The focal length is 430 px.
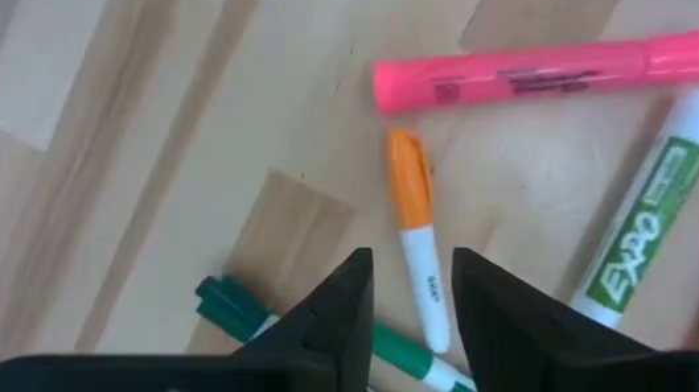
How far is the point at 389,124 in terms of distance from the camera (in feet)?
0.54

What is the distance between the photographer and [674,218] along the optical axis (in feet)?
0.47

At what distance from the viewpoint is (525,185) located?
160mm

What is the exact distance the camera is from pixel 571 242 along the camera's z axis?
16.1 cm

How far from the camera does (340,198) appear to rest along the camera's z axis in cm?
16.8

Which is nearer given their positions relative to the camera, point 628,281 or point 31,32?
point 628,281

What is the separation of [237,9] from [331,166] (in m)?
0.07

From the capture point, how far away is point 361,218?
0.551ft

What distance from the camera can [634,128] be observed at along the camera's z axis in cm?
15.4

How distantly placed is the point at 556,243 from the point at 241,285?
12.4 centimetres

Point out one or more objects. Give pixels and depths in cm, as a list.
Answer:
- orange-capped white marker (419, 259): 15.9 cm
- dark green marker (231, 305): 16.2 cm
- pink marker (549, 70): 14.0 cm

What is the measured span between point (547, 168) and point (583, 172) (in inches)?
0.53

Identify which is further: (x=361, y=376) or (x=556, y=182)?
(x=556, y=182)

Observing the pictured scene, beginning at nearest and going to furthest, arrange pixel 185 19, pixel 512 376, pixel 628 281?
1. pixel 512 376
2. pixel 628 281
3. pixel 185 19

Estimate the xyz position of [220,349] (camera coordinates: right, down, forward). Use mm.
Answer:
(-53, 63, 180)

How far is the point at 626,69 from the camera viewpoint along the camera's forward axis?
140mm

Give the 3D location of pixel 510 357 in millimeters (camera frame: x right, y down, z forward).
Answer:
(27, 27, 70)

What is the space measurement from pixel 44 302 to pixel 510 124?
204mm
